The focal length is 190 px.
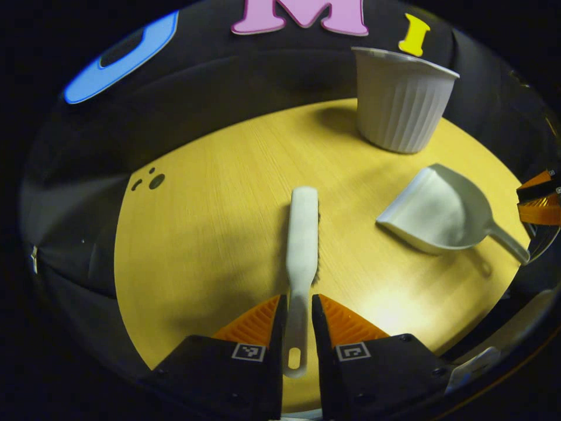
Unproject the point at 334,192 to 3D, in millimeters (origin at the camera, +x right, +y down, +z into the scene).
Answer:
(66, -25, 222)

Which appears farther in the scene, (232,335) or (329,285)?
(329,285)

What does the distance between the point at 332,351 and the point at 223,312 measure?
0.15 metres

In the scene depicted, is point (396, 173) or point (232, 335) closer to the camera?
point (232, 335)

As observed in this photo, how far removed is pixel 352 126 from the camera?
286 mm

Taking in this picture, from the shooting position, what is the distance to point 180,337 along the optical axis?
157 millimetres

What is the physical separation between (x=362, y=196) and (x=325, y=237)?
0.251 feet

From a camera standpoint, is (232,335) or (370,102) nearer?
(232,335)

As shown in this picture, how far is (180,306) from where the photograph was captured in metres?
0.18

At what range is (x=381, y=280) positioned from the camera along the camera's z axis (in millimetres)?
161

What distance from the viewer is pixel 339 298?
16.1cm

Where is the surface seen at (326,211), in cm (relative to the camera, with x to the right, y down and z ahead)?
(5.3, 0.1, 21.2)

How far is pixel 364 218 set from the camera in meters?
0.20

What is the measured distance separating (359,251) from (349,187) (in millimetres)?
93

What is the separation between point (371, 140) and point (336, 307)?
271 mm

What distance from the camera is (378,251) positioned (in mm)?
178

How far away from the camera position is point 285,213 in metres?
0.22

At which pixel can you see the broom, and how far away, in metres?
(301,245), 0.148 metres
